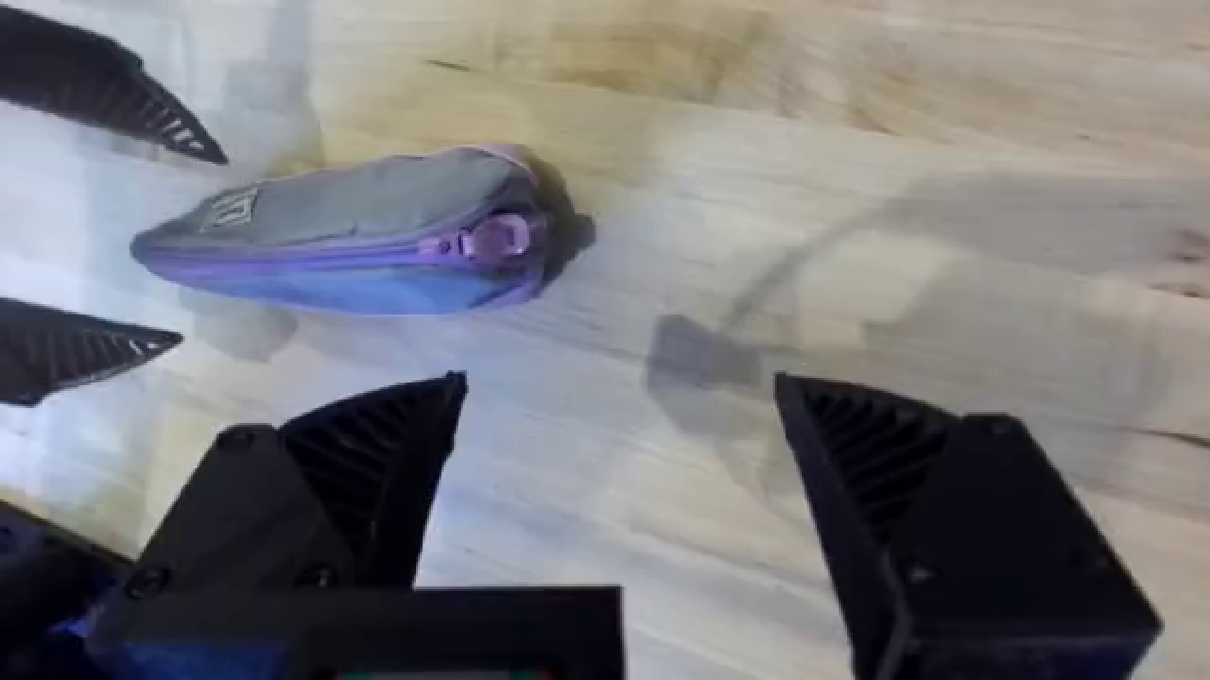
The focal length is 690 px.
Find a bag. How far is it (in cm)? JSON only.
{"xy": [362, 227], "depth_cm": 30.4}
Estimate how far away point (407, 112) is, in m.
0.395
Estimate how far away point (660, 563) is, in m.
0.376
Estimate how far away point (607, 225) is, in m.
0.365
